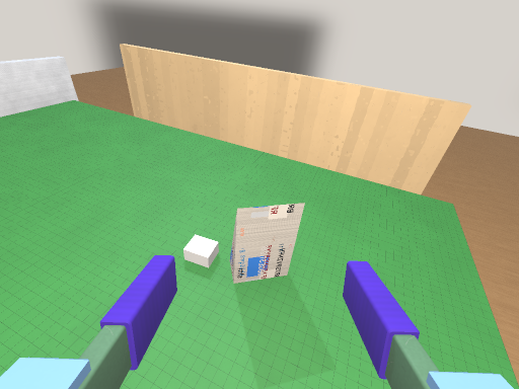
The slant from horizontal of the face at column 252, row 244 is 90 deg.
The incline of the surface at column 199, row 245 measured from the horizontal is 0 deg.
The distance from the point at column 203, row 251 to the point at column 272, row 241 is 8.5 cm.
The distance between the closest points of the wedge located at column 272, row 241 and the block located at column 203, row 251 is 1.8 cm.
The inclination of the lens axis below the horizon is 36 deg.
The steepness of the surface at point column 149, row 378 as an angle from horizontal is 0 deg.
